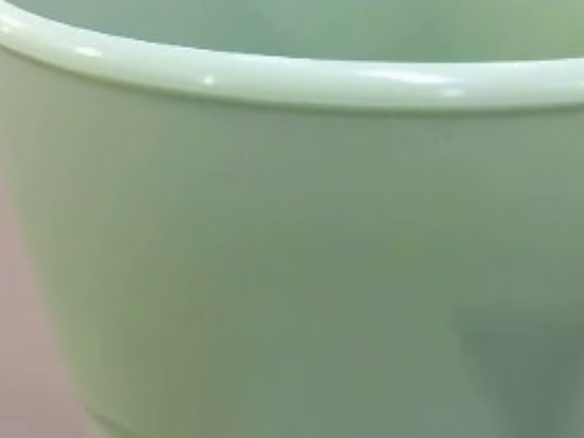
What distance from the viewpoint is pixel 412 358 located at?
0.196ft

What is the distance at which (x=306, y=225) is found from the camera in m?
0.05

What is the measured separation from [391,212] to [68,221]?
26mm

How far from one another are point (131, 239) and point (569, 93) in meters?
0.03

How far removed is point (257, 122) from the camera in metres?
0.05

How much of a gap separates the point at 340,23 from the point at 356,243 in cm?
7.1

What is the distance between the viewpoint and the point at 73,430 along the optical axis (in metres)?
0.23

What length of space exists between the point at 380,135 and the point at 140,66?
1.6cm

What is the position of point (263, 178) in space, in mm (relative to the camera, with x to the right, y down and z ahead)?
(-2, -3, 53)

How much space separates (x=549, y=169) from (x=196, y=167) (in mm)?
23

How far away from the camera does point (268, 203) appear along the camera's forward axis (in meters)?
0.05

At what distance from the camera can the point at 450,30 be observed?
11.5 cm

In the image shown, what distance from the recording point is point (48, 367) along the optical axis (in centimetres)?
25.0

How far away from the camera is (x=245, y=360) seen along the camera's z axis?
2.44 inches

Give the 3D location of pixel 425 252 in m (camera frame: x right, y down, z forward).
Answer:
(0.009, 0.002, 0.055)

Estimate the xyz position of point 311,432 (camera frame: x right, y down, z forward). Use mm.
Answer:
(2, 17, 65)

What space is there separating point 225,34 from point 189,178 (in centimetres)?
6.5

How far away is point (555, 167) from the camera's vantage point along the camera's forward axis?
5.3 cm
